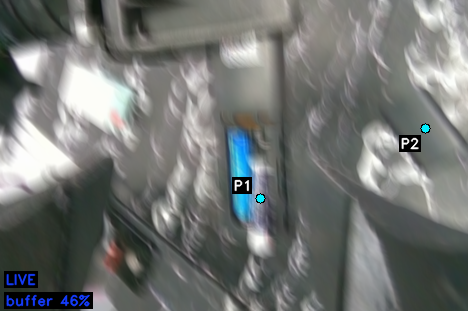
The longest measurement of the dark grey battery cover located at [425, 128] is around six centimetres.
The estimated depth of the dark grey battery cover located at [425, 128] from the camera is thirty-one centimetres.
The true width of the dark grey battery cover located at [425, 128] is four centimetres.
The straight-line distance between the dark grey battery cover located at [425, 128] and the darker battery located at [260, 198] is nineteen centimetres.
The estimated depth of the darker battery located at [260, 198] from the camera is nineteen centimetres.
